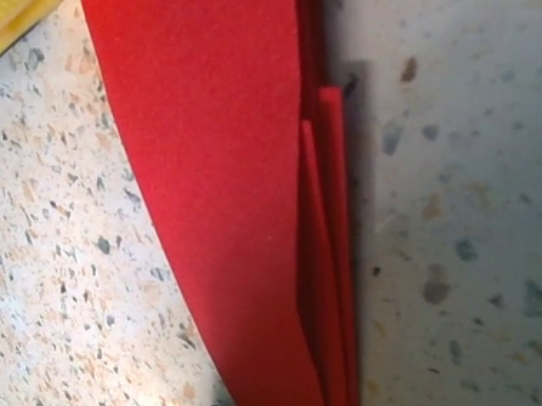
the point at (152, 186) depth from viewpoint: 82 mm.
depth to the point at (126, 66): 78 mm.
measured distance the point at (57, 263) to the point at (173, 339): 37 mm.
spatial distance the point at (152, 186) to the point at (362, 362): 38 mm.
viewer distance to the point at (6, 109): 112 mm.
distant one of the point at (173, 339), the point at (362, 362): The point at (173, 339).
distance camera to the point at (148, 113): 78 mm.
